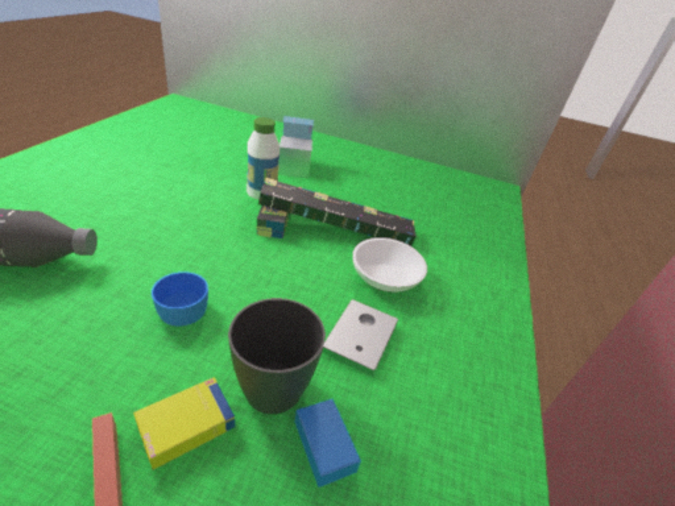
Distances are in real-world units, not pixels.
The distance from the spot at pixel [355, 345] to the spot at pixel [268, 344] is 89mm.
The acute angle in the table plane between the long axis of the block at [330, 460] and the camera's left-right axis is 66°.
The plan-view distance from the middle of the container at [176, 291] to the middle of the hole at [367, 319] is 197mm.
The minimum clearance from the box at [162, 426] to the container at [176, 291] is 80mm.
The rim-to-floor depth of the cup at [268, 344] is 75mm.
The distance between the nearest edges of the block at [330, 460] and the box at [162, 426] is 50mm.
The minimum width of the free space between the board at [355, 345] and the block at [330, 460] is 54mm.
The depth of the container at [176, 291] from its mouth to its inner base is 26mm.
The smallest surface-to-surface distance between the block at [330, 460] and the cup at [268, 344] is 8mm.
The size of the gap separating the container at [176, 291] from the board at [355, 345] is 128mm.
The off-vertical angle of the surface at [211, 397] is 90°.
